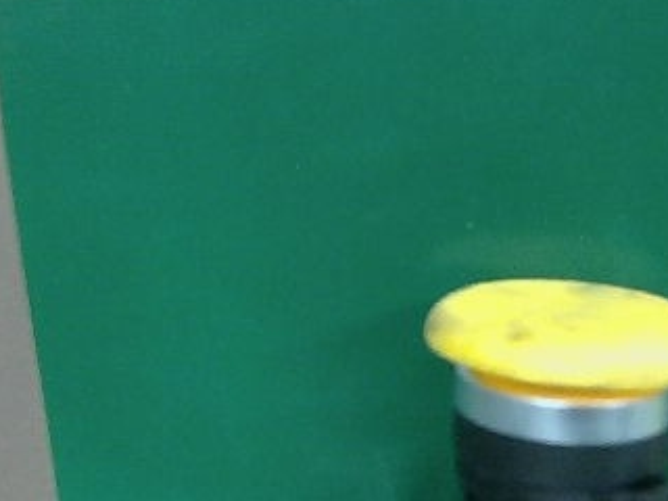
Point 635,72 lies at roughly 13.2 cm from the camera.
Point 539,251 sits 13.9 cm from the camera.
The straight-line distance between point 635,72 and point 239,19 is 5.6 cm.
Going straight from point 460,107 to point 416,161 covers 1.0 cm.
